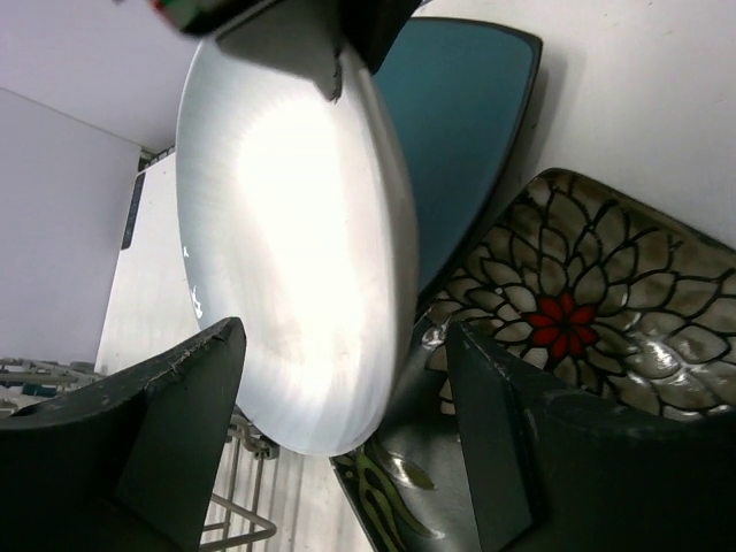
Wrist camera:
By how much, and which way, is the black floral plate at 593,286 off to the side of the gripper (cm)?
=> 10 cm right
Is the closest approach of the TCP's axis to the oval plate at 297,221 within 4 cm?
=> yes
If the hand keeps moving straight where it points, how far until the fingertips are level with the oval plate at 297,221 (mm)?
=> 66 mm
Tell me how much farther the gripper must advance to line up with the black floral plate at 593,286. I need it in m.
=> 0.04 m
